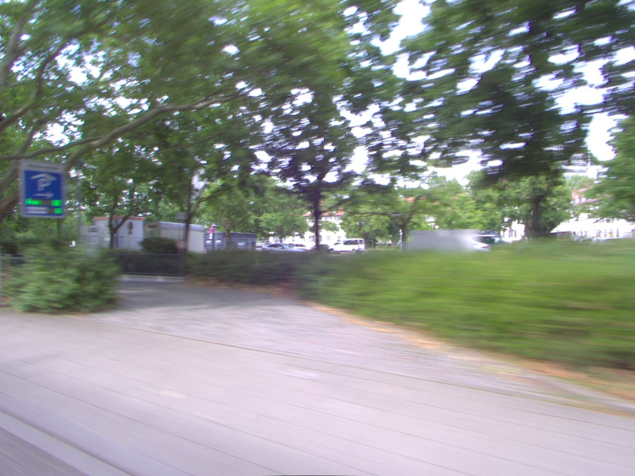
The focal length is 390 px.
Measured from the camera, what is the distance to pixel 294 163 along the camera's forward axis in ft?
55.0

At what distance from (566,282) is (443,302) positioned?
1.57m

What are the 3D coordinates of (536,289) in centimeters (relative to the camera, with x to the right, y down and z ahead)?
(253, 58, 455)

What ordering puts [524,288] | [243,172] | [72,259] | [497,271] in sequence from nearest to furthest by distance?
[524,288] → [497,271] → [72,259] → [243,172]

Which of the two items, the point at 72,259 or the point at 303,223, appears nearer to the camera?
the point at 72,259

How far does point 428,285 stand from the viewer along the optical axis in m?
6.13

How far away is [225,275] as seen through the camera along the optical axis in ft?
44.7

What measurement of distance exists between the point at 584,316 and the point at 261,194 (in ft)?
71.7

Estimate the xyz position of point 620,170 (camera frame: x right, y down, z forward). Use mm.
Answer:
(16629, -3541, 21926)

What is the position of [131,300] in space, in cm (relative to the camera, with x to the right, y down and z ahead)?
(-504, 162, 1040)

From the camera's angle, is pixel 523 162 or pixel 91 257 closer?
pixel 91 257

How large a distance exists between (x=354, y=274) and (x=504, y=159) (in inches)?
234

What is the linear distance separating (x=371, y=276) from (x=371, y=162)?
32.9 feet

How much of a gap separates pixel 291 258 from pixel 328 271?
283 centimetres

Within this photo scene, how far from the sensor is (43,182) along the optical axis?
11127mm

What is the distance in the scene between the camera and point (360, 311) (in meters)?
7.52

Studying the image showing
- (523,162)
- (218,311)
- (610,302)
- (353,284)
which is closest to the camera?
(610,302)

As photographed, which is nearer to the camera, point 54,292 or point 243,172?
point 54,292

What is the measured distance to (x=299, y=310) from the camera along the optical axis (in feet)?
27.9

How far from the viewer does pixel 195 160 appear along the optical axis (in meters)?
18.3

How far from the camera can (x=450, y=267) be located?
639 centimetres

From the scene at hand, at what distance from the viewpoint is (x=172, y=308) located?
29.3 ft

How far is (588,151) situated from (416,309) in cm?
1419
